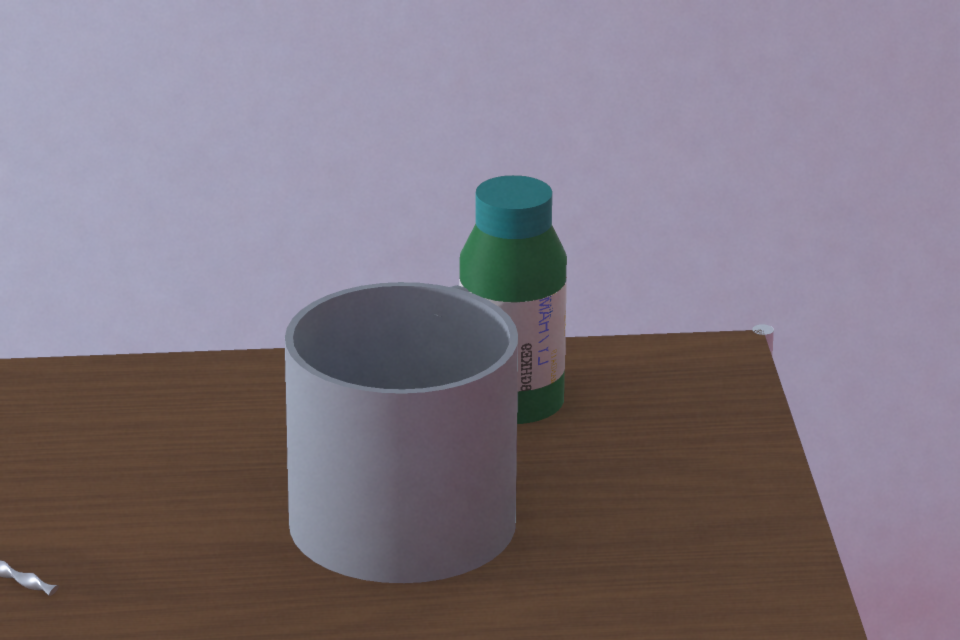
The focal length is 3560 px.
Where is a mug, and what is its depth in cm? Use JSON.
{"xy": [401, 448], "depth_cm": 128.4}
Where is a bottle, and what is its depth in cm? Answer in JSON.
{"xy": [522, 283], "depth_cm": 138.6}
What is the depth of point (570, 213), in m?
2.154
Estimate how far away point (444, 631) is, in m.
1.283
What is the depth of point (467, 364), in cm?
135.3
